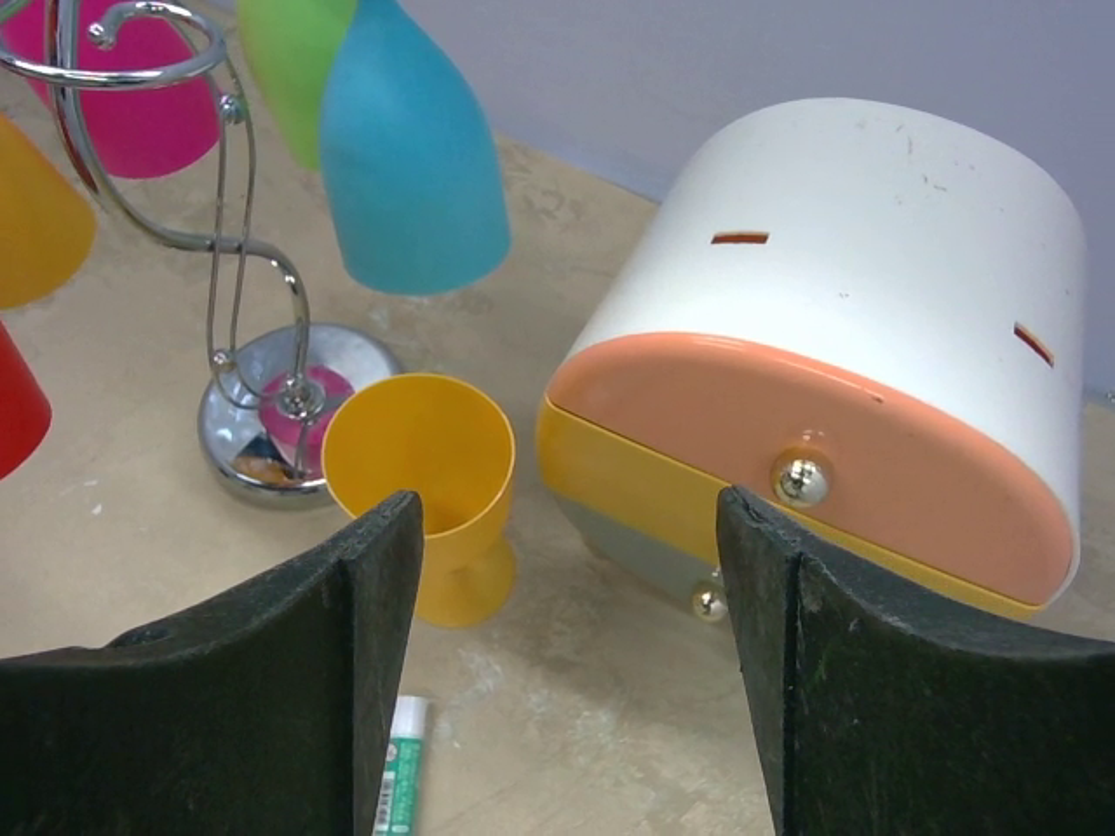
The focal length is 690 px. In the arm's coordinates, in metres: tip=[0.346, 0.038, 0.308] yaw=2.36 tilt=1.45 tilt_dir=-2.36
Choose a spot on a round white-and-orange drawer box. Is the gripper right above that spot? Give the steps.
Round white-and-orange drawer box: pixel (838, 330)
Where the gripper would land: (546, 720)
Error right in the image ≈ 0.096 m
Error up in the image ≈ 0.085 m
Image right, in the arm's axes = (cos(yaw), sin(yaw)) = (cos(2.36), sin(2.36)) = (-0.710, 0.704)
Image up, in the arm's axes = (-sin(yaw), cos(yaw)) = (-0.704, -0.710)
Move = error right × image right + error up × image up = 0.096 × (-0.710, 0.704) + 0.085 × (-0.704, -0.710) = (-0.128, 0.007) m
Target = tip + move = (0.346, 0.038) + (-0.128, 0.007) = (0.218, 0.045) m
Length of the move = √((-0.128)² + 0.007²) = 0.128 m
Lined up (within 0.02 m)? 0.128 ≥ 0.02, so no
